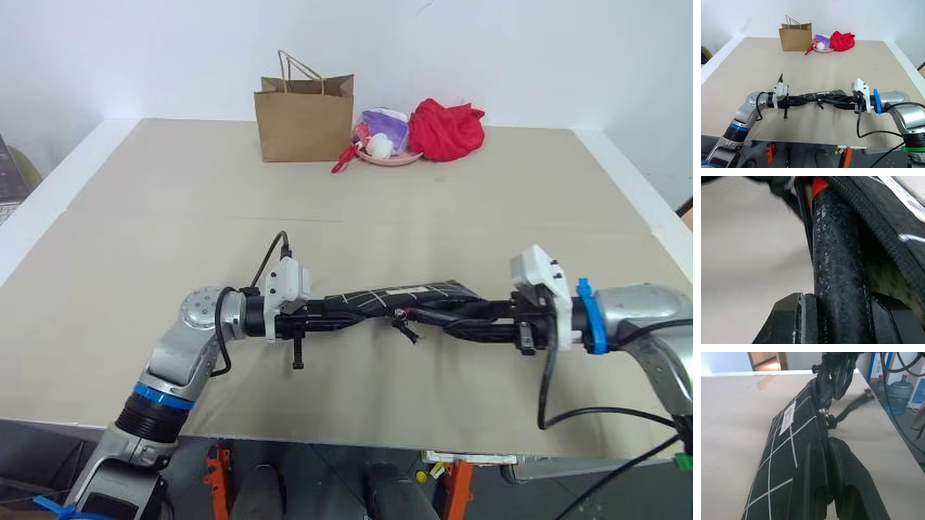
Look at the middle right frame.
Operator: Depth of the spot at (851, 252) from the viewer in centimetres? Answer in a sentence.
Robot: The distance from the camera to the spot at (851, 252) comes out to 9.8 centimeters.
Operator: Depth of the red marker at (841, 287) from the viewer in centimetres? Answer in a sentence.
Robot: The distance from the camera to the red marker at (841, 287) comes out to 8.8 centimeters.
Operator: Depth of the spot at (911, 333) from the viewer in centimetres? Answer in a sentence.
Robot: The distance from the camera to the spot at (911, 333) comes out to 6.7 centimeters.
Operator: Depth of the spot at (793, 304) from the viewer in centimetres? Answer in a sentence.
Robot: The distance from the camera to the spot at (793, 304) comes out to 8.2 centimeters.
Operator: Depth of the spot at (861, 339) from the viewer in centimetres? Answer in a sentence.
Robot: The distance from the camera to the spot at (861, 339) comes out to 7.3 centimeters.
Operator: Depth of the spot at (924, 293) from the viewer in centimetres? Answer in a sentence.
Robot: The distance from the camera to the spot at (924, 293) comes out to 7.8 centimeters.
